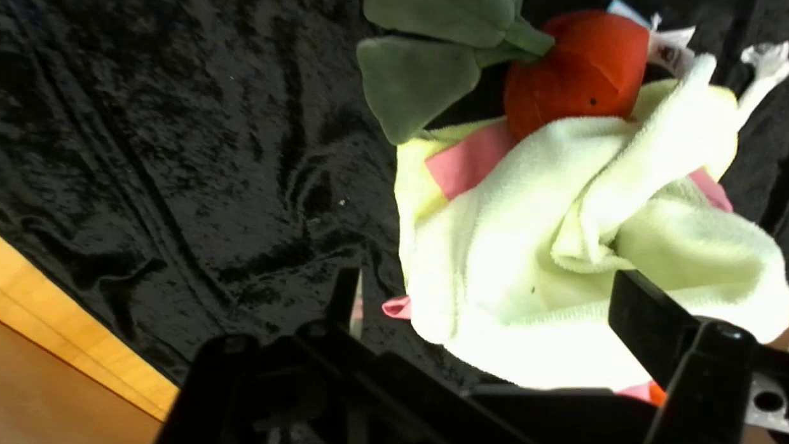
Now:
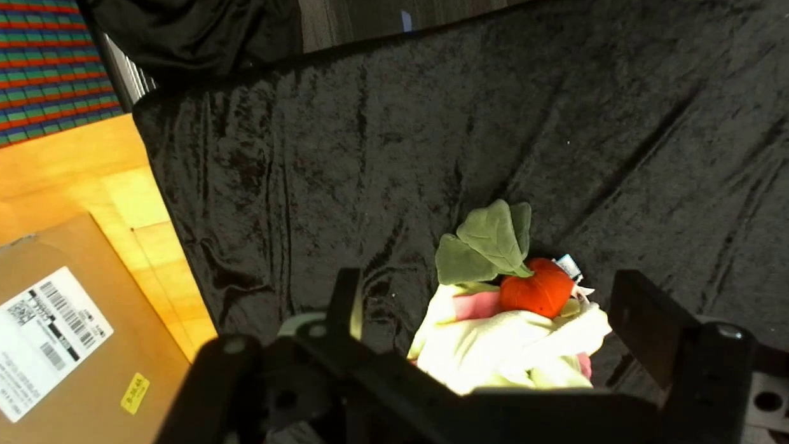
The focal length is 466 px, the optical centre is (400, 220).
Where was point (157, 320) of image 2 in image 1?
[51, 360]
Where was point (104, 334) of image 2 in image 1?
out of view
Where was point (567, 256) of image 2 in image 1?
[616, 1]
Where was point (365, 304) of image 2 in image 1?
[308, 235]
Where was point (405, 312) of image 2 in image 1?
[375, 224]
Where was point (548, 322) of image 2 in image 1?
[616, 124]
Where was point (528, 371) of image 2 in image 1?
[609, 243]
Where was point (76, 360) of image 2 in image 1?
out of view
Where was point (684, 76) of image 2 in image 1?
out of view
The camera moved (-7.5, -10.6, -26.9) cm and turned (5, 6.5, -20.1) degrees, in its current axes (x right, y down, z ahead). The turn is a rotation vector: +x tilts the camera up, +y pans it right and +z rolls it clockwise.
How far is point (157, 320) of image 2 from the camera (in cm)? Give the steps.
In image 1: (51, 360)
Lens distortion: small
With the camera's turn undone = (51, 360) rotated by (-5, -6.5, 20.1) degrees = (-87, 265)
Parallax in x = -87 − 157 = -244 px
Pixels from centre = -87 − 400 = -487 px
Depth = (focal length × move right − pixels from centre × move ahead) / parallax = (466 × (-7.5) − (-487) × (-26.9)) / (-244) = (-3495 − 13100.3) / (-244) = -16595.3 / (-244) = 68.0 cm
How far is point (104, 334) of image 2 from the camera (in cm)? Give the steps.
In image 1: out of view, so can't triangulate
Depth by eye ≈ 58.6 cm
